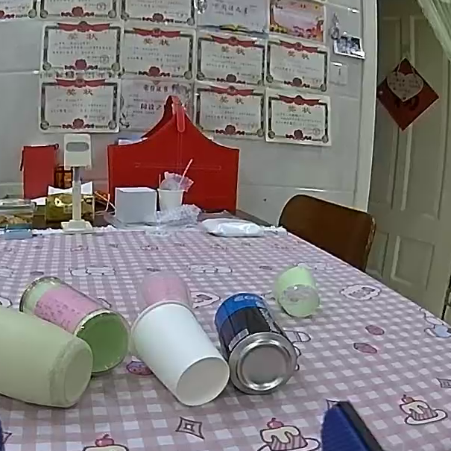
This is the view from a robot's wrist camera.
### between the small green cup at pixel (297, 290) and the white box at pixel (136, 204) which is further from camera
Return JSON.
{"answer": "white box"}

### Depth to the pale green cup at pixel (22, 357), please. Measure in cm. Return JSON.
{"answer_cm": 36.8}

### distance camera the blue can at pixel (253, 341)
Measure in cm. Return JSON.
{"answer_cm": 40.7}

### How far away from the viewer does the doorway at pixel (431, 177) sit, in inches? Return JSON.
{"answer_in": 87.4}

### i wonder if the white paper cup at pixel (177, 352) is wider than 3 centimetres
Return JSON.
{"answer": true}

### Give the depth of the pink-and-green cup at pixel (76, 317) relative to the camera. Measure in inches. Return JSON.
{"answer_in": 17.2}

